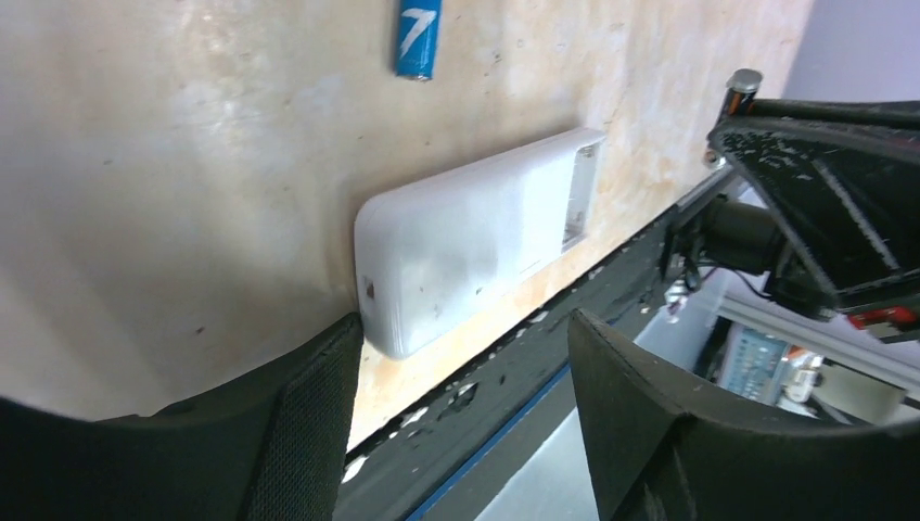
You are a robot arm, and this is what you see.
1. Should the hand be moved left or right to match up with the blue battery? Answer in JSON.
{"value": "left"}
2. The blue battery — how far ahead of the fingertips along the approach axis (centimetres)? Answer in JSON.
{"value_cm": 4}
